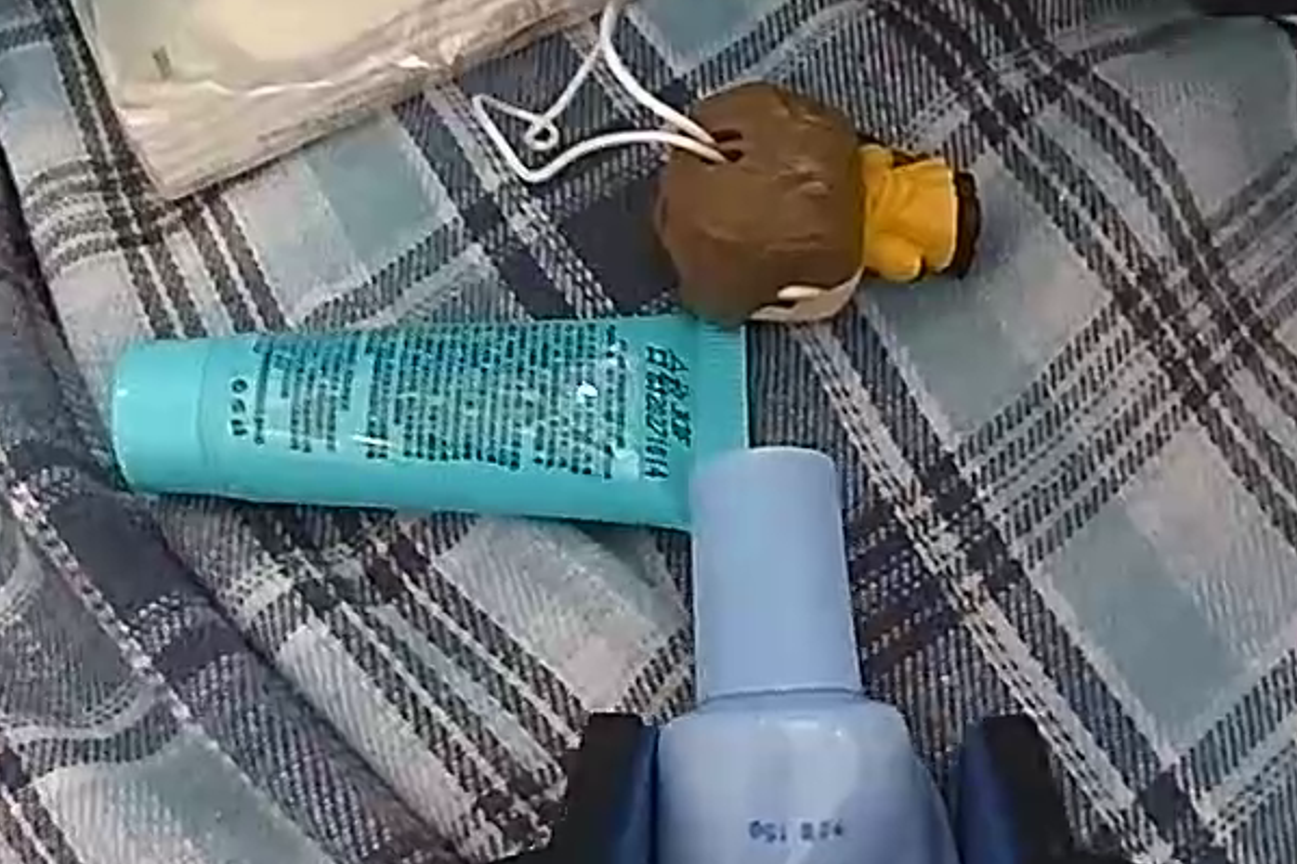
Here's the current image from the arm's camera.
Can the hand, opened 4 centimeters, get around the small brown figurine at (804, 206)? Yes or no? Yes
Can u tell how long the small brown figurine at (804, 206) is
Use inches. 1.4 inches
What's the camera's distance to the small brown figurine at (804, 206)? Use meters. 0.141 meters
